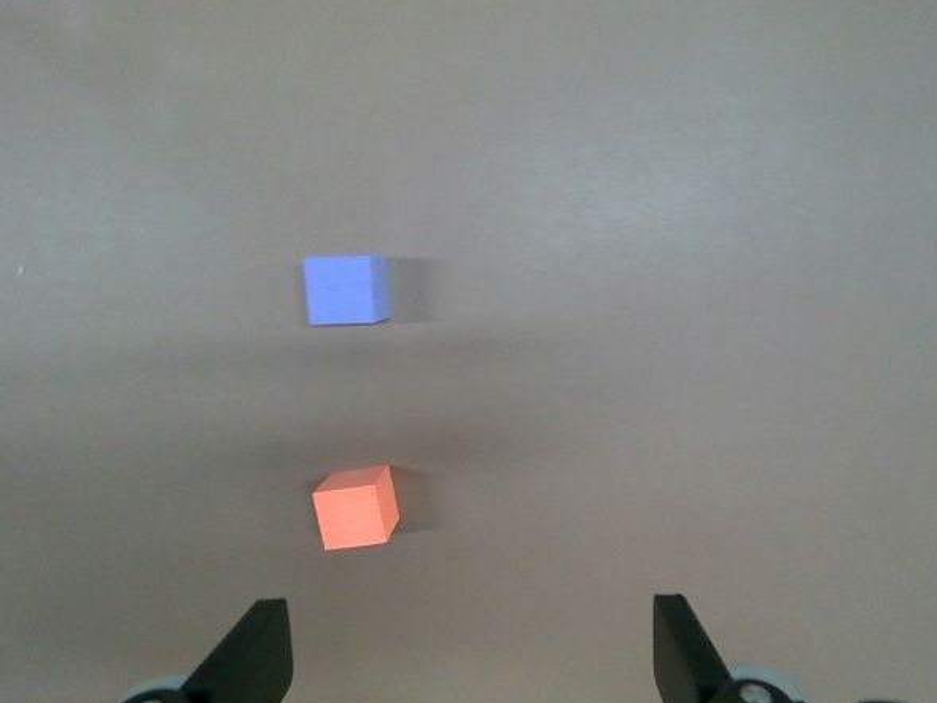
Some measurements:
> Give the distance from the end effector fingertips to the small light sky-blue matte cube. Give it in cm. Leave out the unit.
43.0
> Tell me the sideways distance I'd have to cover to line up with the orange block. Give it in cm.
13.5 to the left
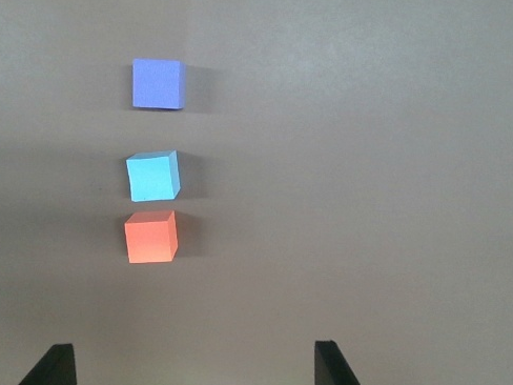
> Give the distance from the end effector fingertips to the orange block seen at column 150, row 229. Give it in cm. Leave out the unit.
41.7
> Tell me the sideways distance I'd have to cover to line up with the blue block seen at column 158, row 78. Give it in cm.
6.7 to the left
